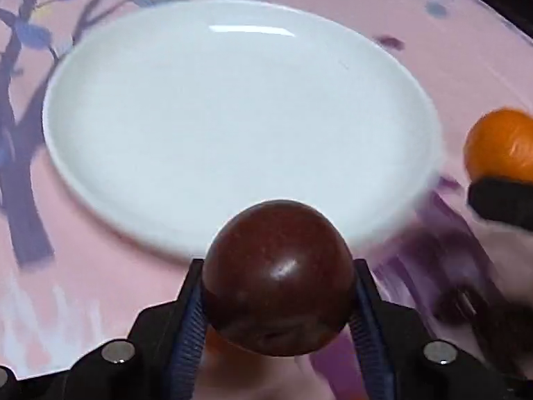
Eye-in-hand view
Is the dark red plum more than 0.018 m wide from edge to edge? Return a boolean.
True
Where is the dark red plum relative to the white plate seen at [159, 155] in the image, left or right?
right
From the camera's point of view, does the white plate seen at [159, 155] need to move closer or farther to get to the dark red plum?
closer
